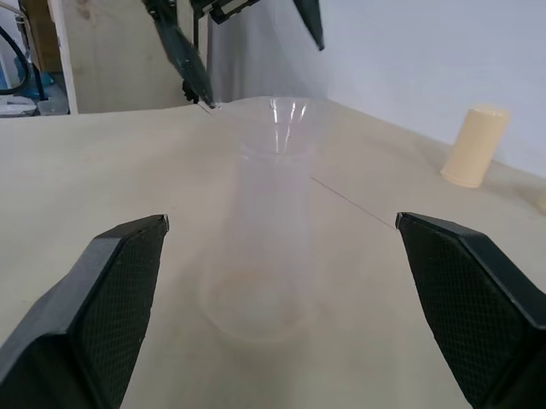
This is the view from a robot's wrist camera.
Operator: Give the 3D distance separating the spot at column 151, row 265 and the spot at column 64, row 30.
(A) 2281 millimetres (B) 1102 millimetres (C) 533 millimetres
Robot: B
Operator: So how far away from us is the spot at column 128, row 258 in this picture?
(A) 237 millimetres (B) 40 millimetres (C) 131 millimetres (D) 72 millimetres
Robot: D
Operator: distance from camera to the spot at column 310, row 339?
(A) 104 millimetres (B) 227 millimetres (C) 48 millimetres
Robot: B
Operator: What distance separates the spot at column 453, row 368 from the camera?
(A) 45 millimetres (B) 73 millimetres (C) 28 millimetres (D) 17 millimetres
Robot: B
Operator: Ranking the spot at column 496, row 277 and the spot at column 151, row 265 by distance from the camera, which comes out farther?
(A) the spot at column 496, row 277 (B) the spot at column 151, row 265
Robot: B
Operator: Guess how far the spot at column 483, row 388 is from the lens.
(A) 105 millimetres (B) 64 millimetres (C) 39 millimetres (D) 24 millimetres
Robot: B
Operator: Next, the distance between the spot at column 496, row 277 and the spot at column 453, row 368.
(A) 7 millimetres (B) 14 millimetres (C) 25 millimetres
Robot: C
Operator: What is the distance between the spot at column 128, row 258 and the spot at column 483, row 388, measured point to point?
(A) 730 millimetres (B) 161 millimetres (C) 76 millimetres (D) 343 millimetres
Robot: C
